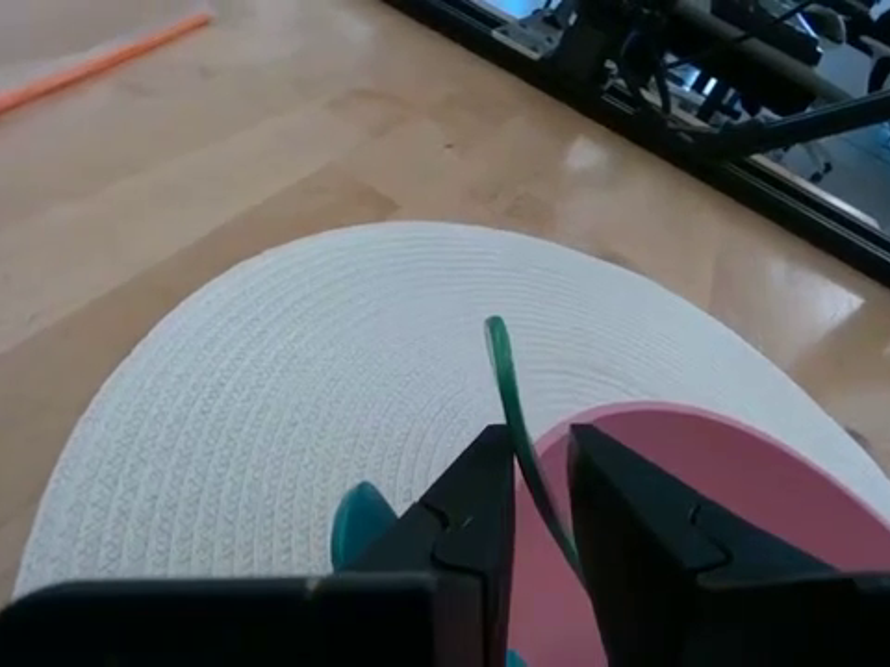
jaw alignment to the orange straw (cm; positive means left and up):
+22.9, +6.5
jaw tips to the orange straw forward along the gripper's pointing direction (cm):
19.6
